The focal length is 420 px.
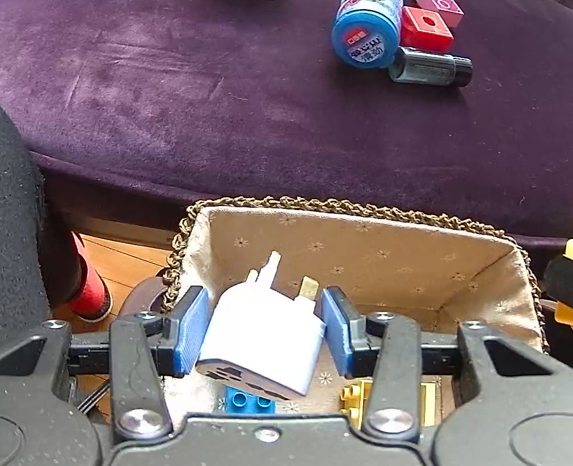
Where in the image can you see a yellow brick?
[357, 395]

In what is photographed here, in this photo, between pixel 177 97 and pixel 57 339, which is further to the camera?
pixel 177 97

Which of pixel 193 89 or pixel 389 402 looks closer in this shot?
pixel 389 402

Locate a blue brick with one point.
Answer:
(251, 400)

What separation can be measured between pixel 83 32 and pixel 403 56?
0.776 feet

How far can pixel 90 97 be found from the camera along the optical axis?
0.239 meters

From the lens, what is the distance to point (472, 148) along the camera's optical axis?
0.288m

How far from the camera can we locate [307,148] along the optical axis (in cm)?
25.7

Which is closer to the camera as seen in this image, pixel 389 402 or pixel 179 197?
pixel 389 402

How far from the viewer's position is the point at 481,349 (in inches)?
3.36

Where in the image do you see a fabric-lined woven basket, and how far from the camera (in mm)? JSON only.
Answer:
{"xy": [354, 247], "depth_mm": 255}

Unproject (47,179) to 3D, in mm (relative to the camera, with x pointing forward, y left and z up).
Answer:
(229, 147, 31)

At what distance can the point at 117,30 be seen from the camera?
0.872 ft

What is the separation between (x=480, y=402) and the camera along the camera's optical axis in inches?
2.55

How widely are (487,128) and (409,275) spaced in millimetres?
135

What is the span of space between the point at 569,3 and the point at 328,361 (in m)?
0.719

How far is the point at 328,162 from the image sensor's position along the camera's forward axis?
10.16 inches

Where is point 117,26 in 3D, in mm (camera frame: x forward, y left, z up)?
(268, 125, 151)

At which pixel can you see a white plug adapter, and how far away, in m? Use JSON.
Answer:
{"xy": [261, 347], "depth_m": 0.119}

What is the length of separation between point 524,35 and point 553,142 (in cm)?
17.4

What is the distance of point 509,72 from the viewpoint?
0.346m
